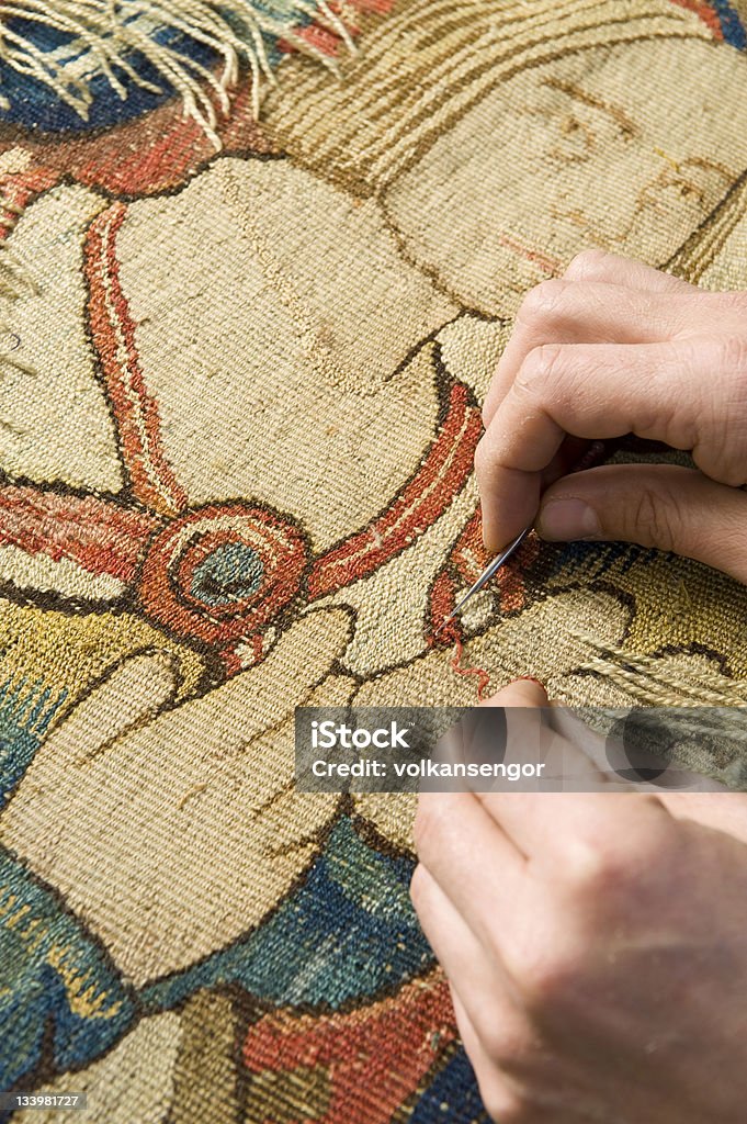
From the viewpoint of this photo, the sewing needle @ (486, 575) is thirty-three centimetres away.
